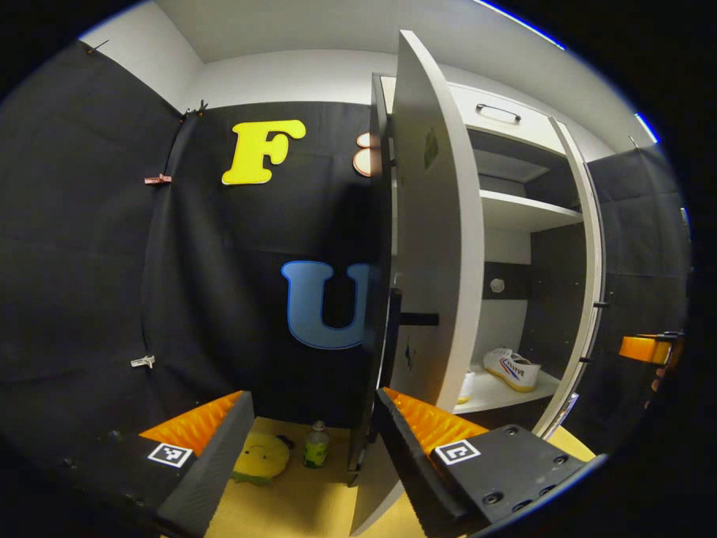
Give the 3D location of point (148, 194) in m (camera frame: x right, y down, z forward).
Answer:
(-0.704, -0.306, 0.617)

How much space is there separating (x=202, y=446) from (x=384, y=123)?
1.746ft

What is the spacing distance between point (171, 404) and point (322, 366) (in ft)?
2.002

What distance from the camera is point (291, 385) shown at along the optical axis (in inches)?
31.55

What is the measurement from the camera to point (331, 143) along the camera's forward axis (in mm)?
824

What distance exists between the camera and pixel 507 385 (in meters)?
0.473

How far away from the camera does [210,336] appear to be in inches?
28.50

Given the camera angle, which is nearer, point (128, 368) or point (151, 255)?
point (128, 368)

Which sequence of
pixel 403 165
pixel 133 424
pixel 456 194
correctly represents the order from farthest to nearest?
pixel 133 424 → pixel 403 165 → pixel 456 194

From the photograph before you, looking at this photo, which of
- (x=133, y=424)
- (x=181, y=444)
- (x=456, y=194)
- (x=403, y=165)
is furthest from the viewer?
(x=133, y=424)

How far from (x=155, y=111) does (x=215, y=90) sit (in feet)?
1.346

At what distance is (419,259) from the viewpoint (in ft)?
0.832

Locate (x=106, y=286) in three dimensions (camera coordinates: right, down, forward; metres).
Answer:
(-0.691, 0.051, 0.444)

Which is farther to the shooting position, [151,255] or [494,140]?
[151,255]

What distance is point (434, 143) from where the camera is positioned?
18.1 cm

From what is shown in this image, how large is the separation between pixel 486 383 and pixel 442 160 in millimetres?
573

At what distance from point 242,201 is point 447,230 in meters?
0.796

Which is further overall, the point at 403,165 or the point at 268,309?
the point at 268,309

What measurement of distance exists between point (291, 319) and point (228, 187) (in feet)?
1.879

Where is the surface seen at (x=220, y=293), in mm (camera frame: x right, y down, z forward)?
(-448, 93, 735)

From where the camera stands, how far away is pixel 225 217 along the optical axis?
0.765 metres

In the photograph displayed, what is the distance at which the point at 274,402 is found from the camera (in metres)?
0.783

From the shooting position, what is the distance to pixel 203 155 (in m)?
0.749
